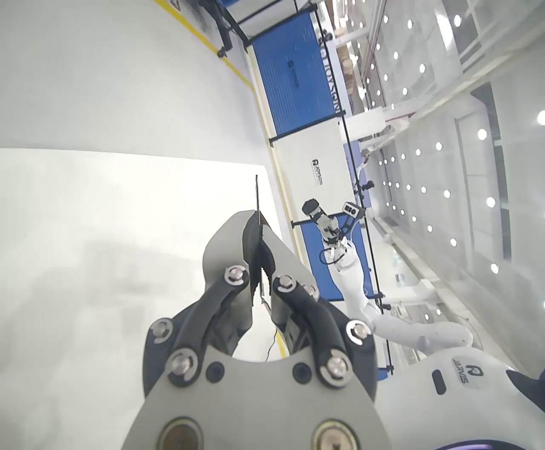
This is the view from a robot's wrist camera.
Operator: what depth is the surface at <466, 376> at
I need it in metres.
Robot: 0.387 m
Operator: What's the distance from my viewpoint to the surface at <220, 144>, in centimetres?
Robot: 183.2 cm
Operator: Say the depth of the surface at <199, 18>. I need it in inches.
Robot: 73.9 in
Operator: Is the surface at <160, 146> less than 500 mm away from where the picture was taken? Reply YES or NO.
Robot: NO
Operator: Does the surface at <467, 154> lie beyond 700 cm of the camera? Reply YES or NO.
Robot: NO
